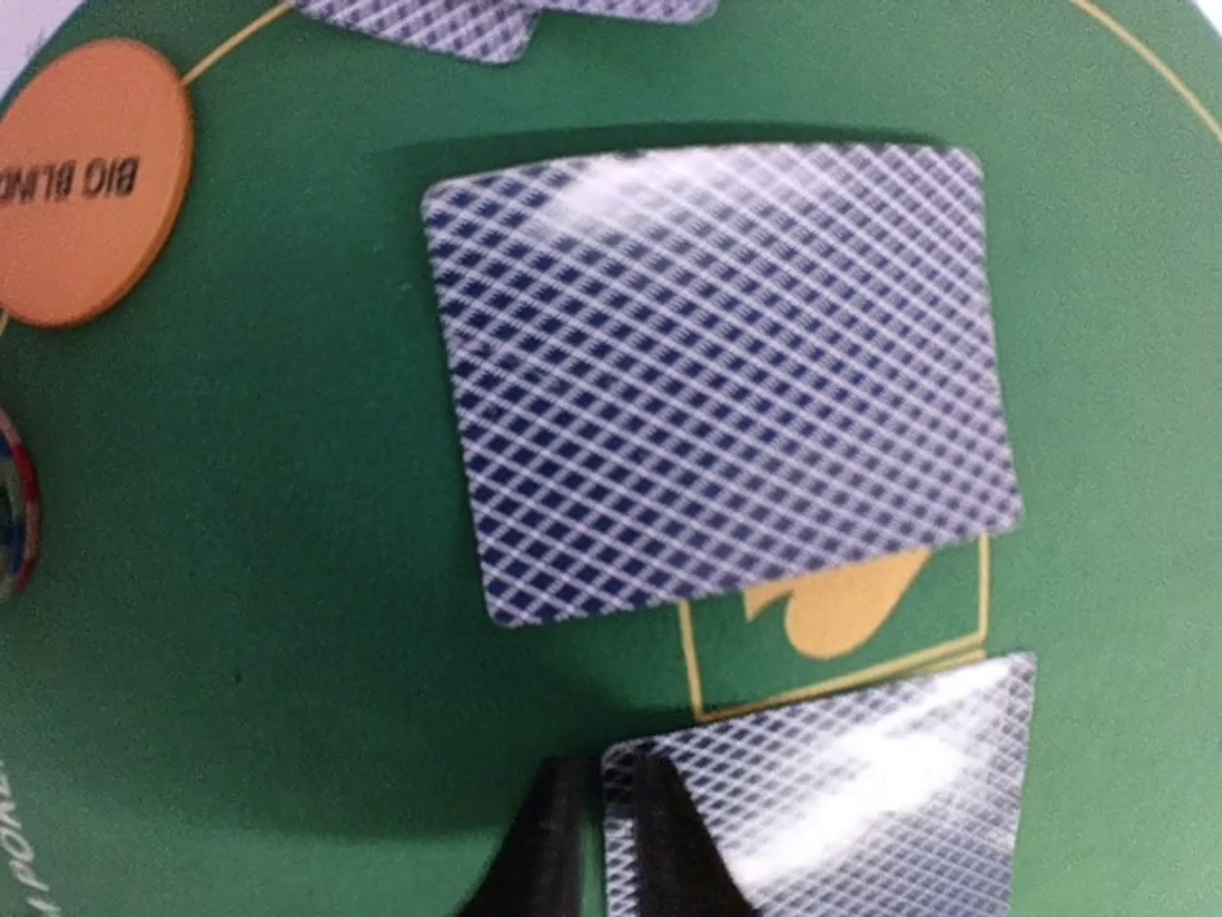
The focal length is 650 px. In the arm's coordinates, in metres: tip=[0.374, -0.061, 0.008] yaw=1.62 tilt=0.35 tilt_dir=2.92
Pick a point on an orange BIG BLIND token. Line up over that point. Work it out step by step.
Orange BIG BLIND token: at (96, 138)
Going straight down, the gripper lands at: (606, 773)
Error right in the image ≈ -0.081 m
Error up in the image ≈ 0.103 m
Image right, in the arm's axes = (cos(yaw), sin(yaw)) = (cos(1.62), sin(1.62)) = (-0.049, 0.999)
Image up, in the arm's axes = (-sin(yaw), cos(yaw)) = (-0.999, -0.049)
Move = error right × image right + error up × image up = -0.081 × (-0.049, 0.999) + 0.103 × (-0.999, -0.049) = (-0.099, -0.086) m
New position = tip + move = (0.374, -0.061) + (-0.099, -0.086) = (0.275, -0.147) m
Length of the move = √((-0.099)² + (-0.086)²) = 0.131 m
Lined up before the move (within 0.02 m)? 0.131 ≥ 0.02, so no
